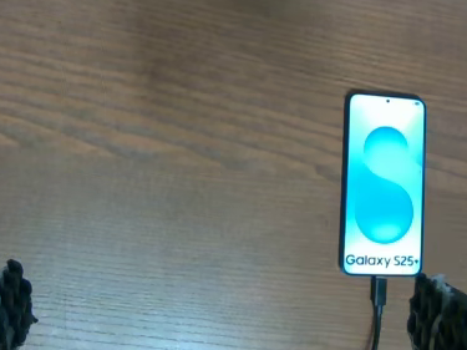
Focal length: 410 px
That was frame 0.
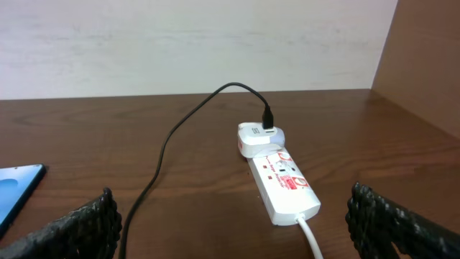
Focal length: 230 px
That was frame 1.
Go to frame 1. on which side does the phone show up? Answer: Left
